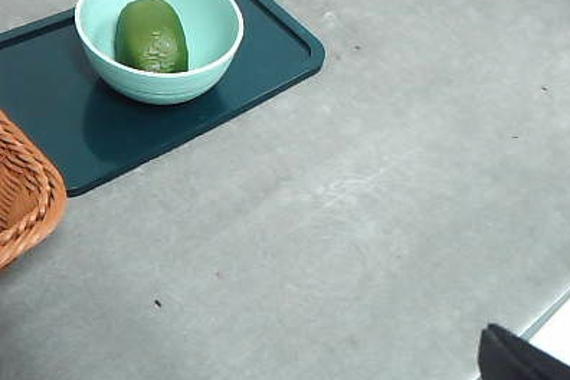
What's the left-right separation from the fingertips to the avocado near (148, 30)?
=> 6.8 centimeters left
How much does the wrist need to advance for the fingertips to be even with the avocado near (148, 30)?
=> 38.1 centimeters
